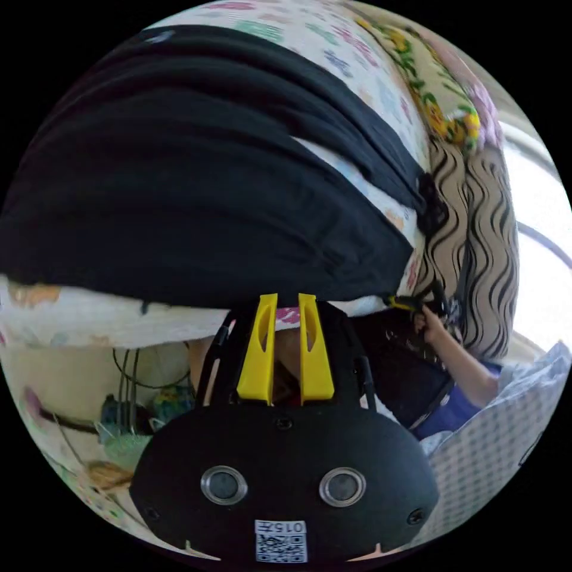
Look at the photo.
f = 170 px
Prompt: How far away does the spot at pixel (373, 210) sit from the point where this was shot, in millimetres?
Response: 328 mm

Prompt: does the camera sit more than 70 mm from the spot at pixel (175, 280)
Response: Yes

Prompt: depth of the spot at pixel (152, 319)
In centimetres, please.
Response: 17.4 cm

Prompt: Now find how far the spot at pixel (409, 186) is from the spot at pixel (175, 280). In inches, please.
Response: 26.7 in

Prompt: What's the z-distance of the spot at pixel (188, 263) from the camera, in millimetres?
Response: 170 mm

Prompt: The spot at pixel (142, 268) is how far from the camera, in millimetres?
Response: 142 mm

